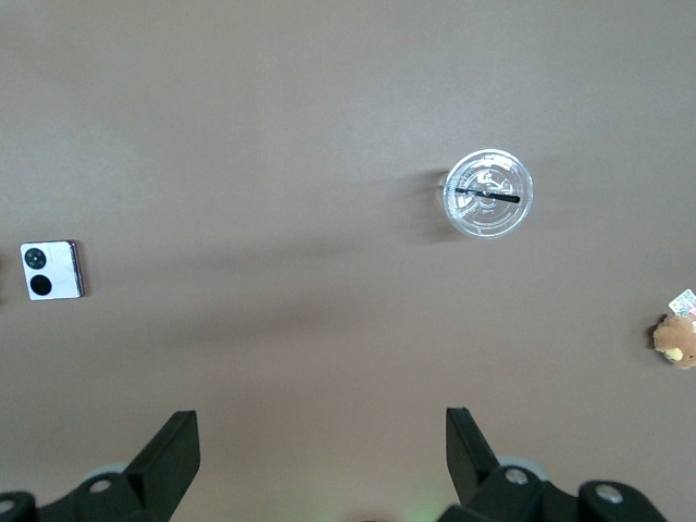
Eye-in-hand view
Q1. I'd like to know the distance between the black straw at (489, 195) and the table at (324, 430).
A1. 44.1 cm

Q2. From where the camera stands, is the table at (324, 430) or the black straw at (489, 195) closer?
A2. the black straw

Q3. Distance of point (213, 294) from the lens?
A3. 62.8 cm

